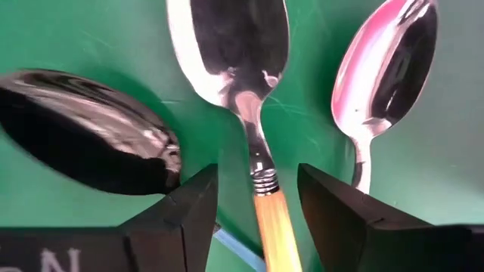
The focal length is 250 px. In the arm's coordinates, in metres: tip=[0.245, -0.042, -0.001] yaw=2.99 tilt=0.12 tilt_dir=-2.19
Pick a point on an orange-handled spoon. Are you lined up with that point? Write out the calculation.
Orange-handled spoon: pixel (257, 143)
Spot straight below the gripper: (264, 176)
Gap right in the image ≈ -0.005 m
Gap up in the image ≈ 0.017 m
Image right, in the arm's axes = (cos(yaw), sin(yaw)) = (cos(2.99), sin(2.99)) = (-0.989, 0.151)
Image up, in the arm's axes = (-sin(yaw), cos(yaw)) = (-0.151, -0.989)
Move = gap right · image right + gap up · image up = -0.005 · (-0.989, 0.151) + 0.017 · (-0.151, -0.989) = (0.002, -0.018) m
Goal = tip + move = (0.245, -0.042) + (0.002, -0.018) = (0.247, -0.060) m
Length of the move = √(0.002² + (-0.018)²) = 0.018 m
Lined up (within 0.02 m)? 0.018 < 0.02, so yes
